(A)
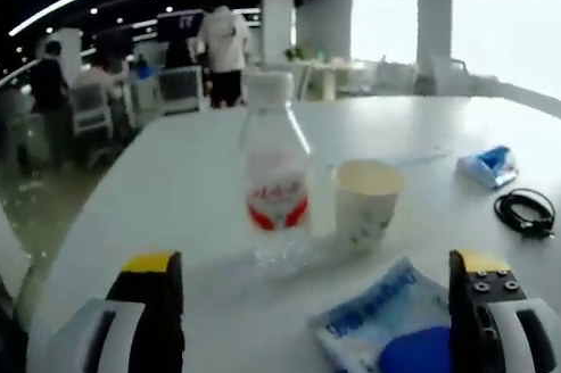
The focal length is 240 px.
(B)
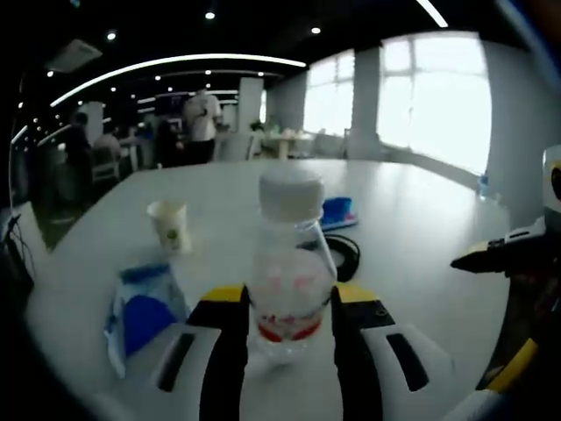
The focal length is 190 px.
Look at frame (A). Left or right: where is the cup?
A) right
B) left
A
